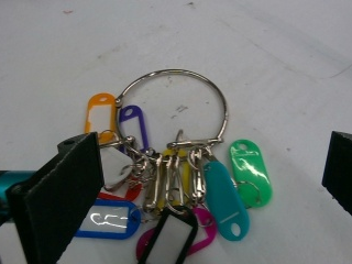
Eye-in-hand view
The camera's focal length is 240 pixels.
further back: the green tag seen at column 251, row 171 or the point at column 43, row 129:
The point at column 43, row 129.
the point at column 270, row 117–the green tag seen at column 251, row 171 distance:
50 mm.
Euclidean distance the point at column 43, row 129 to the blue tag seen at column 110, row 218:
93 mm.
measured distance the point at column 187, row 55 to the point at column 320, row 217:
165 mm.
